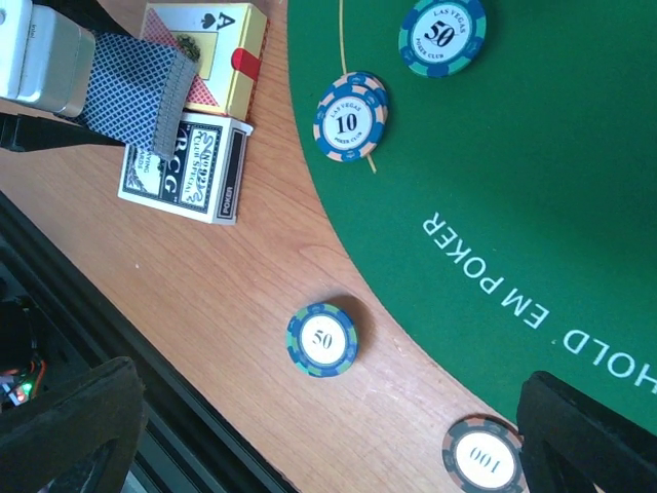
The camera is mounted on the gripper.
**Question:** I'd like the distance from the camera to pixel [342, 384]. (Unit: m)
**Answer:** 0.228 meters

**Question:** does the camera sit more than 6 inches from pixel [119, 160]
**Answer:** yes

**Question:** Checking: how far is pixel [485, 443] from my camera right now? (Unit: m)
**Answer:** 0.192 meters

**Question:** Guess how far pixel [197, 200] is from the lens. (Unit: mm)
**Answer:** 248 millimeters

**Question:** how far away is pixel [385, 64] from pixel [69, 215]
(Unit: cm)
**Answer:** 28.7 centimeters

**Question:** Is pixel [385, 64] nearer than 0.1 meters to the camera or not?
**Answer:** no

